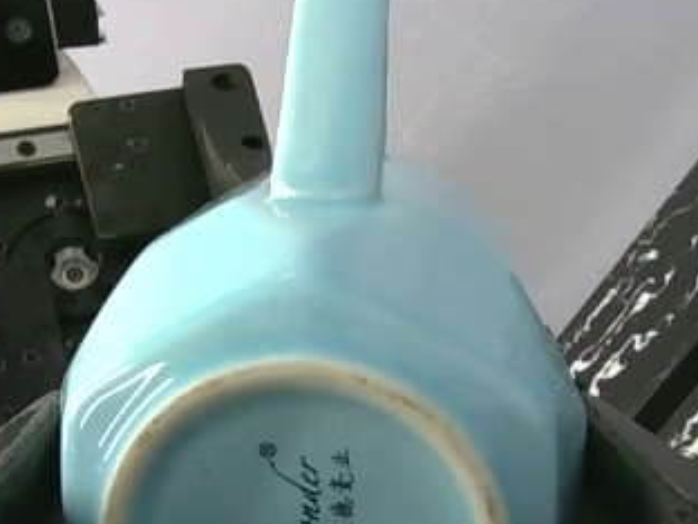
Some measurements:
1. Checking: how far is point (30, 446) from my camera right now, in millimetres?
approx. 113 millimetres
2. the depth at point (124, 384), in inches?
approx. 3.8 inches
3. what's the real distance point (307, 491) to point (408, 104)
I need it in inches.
approx. 26.7 inches
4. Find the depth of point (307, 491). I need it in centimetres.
approx. 9.8 centimetres
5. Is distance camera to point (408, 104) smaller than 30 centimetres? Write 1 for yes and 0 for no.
0
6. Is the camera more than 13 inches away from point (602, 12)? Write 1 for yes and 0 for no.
1
